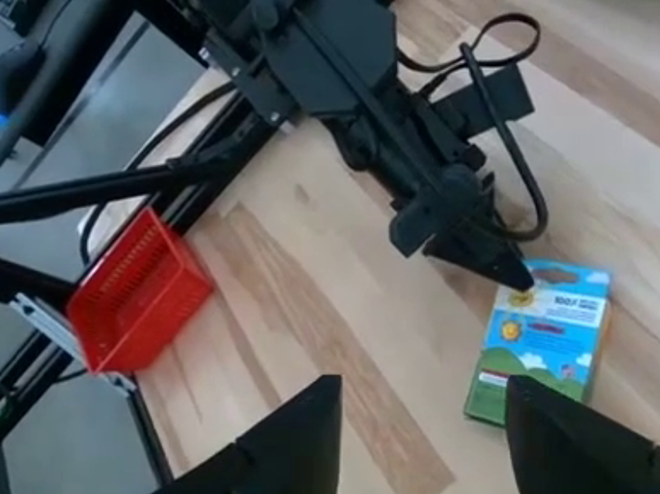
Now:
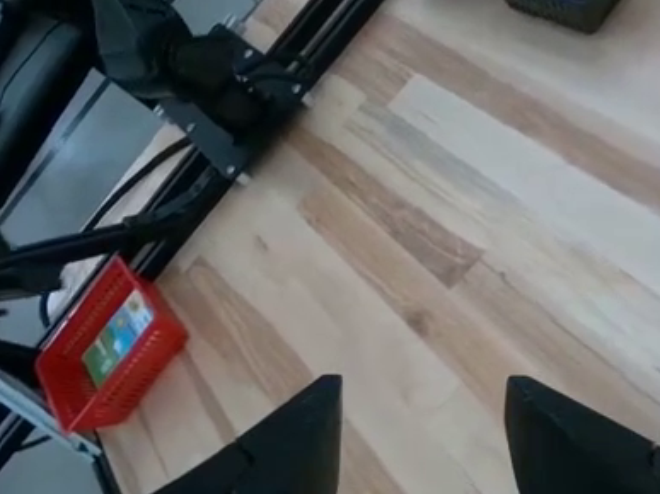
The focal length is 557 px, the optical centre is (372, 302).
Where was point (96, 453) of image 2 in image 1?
[130, 389]
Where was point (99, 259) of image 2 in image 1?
[139, 202]
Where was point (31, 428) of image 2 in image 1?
[70, 360]
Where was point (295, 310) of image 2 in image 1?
[333, 261]
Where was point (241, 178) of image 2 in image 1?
[284, 126]
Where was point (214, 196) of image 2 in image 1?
[256, 143]
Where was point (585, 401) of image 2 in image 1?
[622, 367]
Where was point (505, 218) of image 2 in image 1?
[554, 180]
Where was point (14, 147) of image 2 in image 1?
[59, 84]
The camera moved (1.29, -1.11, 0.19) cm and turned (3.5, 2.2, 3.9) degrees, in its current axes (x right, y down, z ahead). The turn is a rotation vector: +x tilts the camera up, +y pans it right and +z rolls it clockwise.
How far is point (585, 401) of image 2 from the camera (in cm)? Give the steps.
In image 1: (622, 367)
Lens distortion: small
Without the rotation = (622, 367) rotated by (-3.5, -2.2, -3.9) degrees = (604, 384)
Shift in x = 604 - 585 = 19 px
Pixels from centre = 604 - 372 = 232 px
Depth = (focal length * move right - pixels from centre * move ahead) / shift = (557 * 1.29 - 232 * 0.19) / 19 = (718.53 - 44.08) / 19 = 674.45 / 19 = 35.5 cm
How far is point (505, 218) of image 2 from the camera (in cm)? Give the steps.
In image 1: (554, 180)
Lens distortion: small
Without the rotation = (554, 180) rotated by (-3.5, -2.2, -3.9) degrees = (521, 205)
Shift in x = 521 - 505 = 16 px
Pixels from centre = 521 - 372 = 149 px
Depth = (focal length * move right - pixels from centre * move ahead) / shift = (557 * 1.29 - 149 * 0.19) / 16 = (718.53 - 28.31) / 16 = 690.22 / 16 = 43.1 cm
